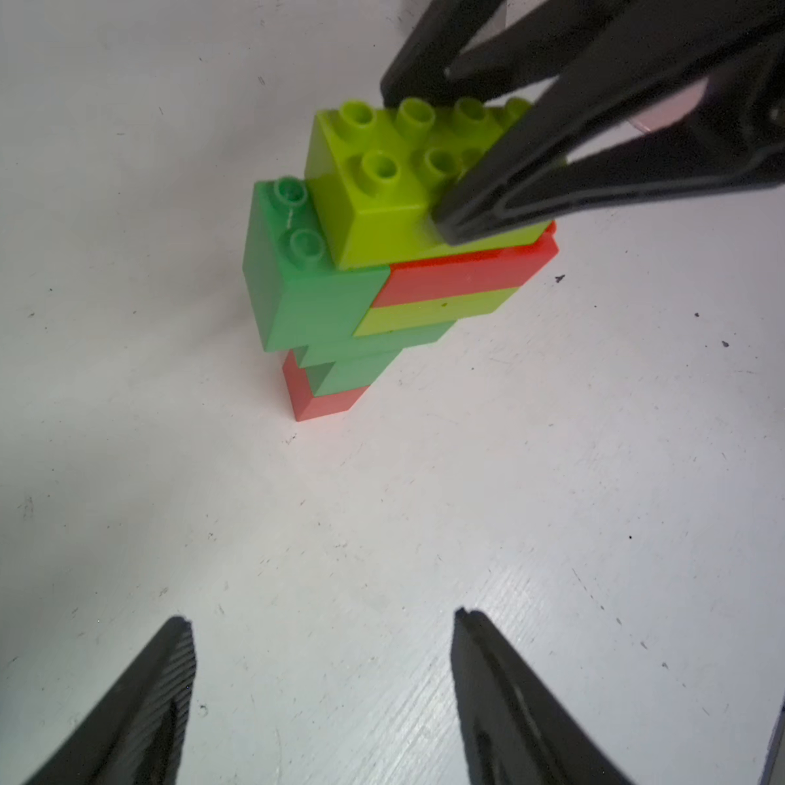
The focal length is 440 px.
1. In the wrist camera, up or down from the end effector centerline, how far is the dark green brick at x=301, y=286? I need it in inches. Number only. Use signs: + is down.
-2.2
2. After a 4.8 in push forward along its pointing axis, is the end effector still shy of the dark green brick at x=301, y=286? Return a boolean.
false
3. Work out how far the gripper fingertips are from the red brick at x=324, y=401. I need it in inches. Number only.
5.3
